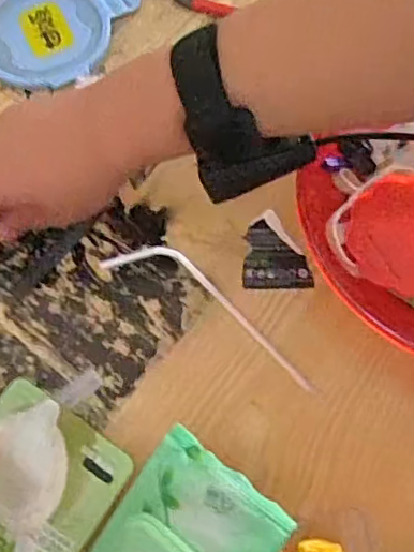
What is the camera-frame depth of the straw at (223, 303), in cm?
38.3
